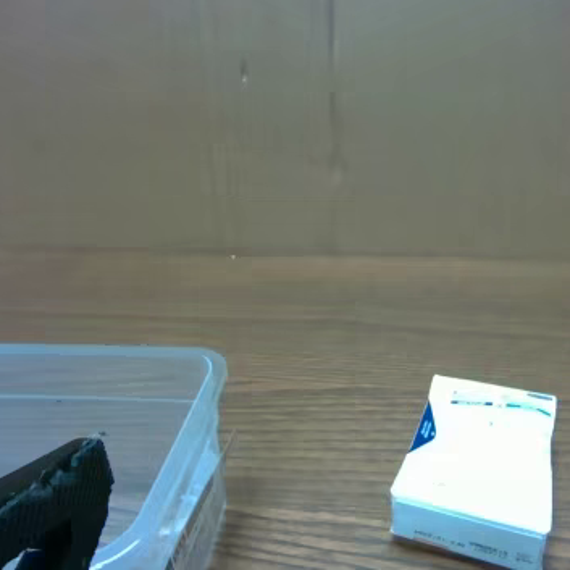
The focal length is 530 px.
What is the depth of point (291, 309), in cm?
53.2
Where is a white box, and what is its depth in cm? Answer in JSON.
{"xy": [472, 490], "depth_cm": 27.3}
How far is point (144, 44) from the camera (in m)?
0.587
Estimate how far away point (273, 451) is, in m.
0.356
